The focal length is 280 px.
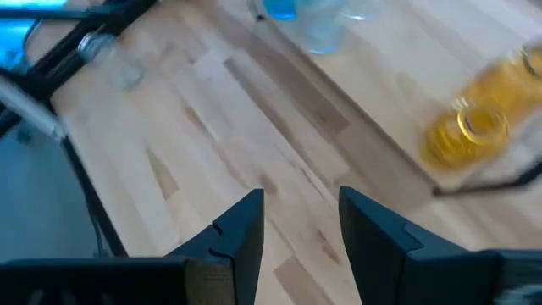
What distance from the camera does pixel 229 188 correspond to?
0.425 metres

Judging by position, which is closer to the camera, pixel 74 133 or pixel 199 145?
pixel 199 145

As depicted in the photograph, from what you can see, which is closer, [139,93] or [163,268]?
[163,268]

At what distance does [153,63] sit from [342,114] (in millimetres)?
366

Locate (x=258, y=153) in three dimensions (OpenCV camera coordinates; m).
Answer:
(-0.027, 0.002, 0.426)

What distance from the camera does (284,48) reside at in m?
0.455

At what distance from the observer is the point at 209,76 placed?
48.0 centimetres

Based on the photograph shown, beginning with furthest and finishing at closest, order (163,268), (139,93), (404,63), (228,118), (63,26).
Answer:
1. (63,26)
2. (139,93)
3. (228,118)
4. (404,63)
5. (163,268)

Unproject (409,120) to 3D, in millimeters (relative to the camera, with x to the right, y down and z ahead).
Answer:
(165, -39, 339)

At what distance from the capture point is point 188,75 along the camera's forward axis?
1.610 ft

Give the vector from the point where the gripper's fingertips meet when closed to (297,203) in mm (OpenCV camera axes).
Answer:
(21, 55, 286)

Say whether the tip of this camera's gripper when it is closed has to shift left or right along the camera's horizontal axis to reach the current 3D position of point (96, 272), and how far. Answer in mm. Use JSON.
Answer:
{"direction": "left", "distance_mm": 34}

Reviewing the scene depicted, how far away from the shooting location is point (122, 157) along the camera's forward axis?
48.7 cm

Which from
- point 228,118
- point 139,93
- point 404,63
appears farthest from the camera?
point 139,93

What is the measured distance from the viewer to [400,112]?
1.130 ft

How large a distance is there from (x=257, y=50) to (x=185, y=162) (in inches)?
8.83

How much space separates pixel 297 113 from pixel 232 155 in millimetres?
121

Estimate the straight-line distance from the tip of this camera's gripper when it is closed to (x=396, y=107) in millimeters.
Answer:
288

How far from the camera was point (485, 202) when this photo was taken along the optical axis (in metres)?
0.339

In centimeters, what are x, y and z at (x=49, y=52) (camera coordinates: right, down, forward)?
(-47.4, -20.7, 56.8)

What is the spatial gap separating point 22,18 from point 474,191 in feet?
2.362

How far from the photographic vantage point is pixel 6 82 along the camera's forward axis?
492mm

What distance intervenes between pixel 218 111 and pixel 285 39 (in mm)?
164

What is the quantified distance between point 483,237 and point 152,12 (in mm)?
668

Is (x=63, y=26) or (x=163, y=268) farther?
(x=63, y=26)

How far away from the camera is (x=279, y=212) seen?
0.399m

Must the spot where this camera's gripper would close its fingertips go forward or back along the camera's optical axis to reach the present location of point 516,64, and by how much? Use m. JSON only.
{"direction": "forward", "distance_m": 0.120}
